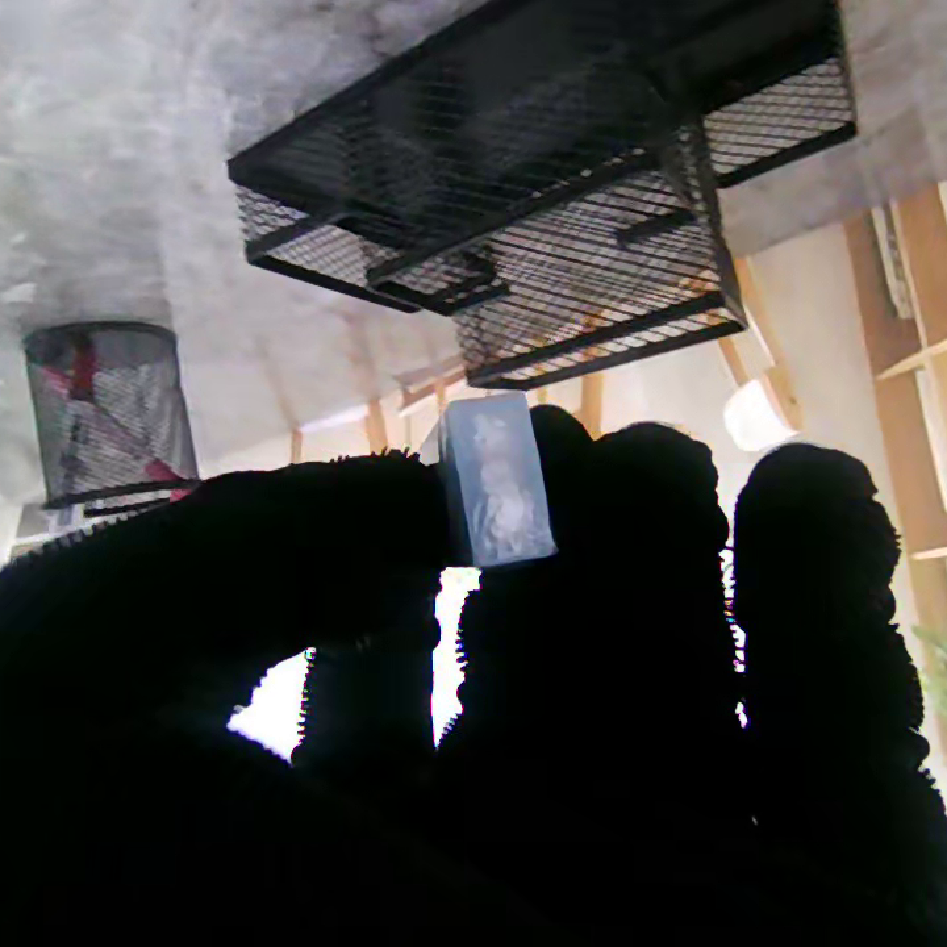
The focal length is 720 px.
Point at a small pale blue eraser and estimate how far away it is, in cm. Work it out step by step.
Position in the image: (487, 442)
Edges: (477, 398), (508, 563)
Size in pixels = √((508 − 477)² + (563 − 398)²) = 168 px
Physical size ≈ 2.2 cm
Depth = focal length × physical size ÷ size in pixels = 720 × 2.2 ÷ 168 = 9.4 cm
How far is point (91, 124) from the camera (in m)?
0.23
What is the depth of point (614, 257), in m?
0.26
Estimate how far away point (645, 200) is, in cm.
24.4
